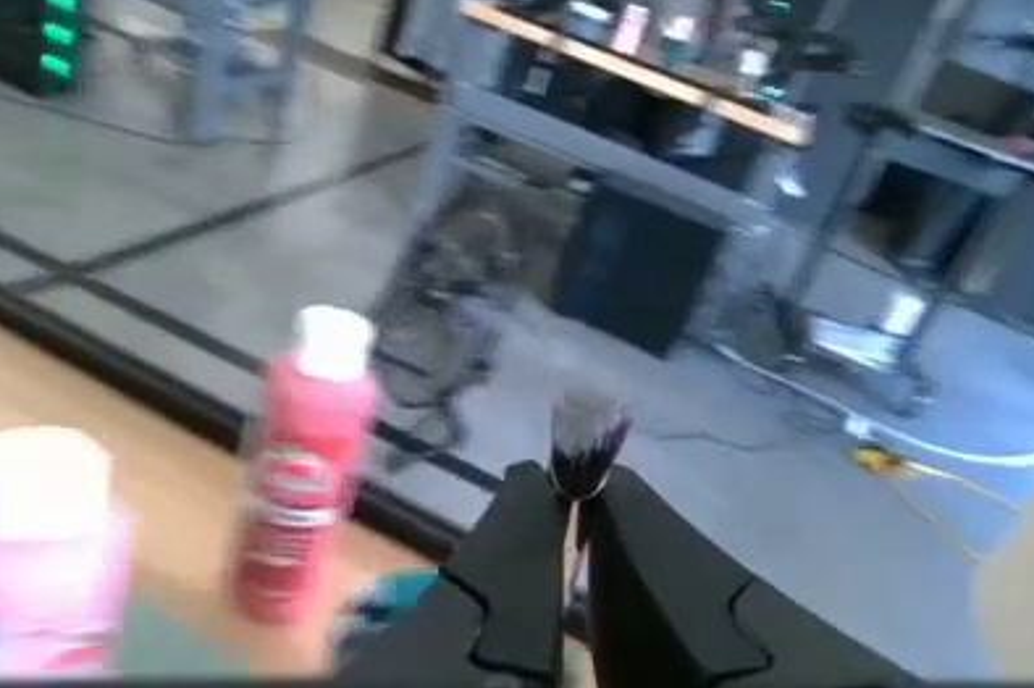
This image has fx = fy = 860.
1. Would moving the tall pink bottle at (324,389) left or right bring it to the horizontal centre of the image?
right
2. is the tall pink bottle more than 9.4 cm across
no
